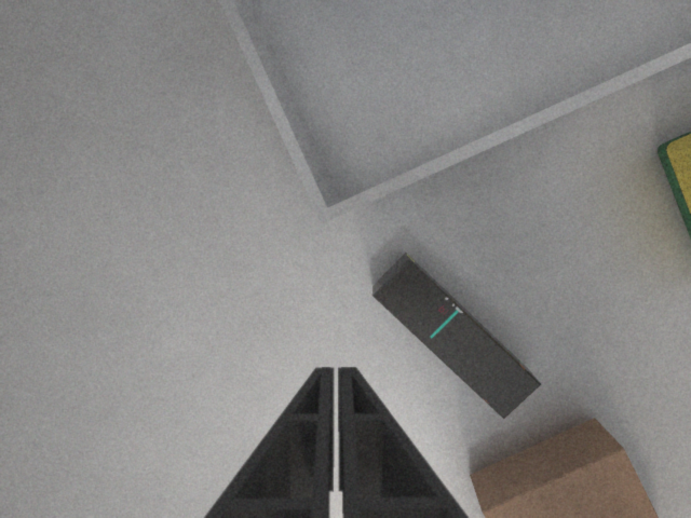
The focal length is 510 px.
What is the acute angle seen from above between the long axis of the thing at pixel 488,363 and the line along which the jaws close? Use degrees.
43
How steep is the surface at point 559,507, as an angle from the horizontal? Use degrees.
0
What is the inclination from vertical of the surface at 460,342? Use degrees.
90
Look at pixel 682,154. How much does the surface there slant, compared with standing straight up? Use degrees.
0
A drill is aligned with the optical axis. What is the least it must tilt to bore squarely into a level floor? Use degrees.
9
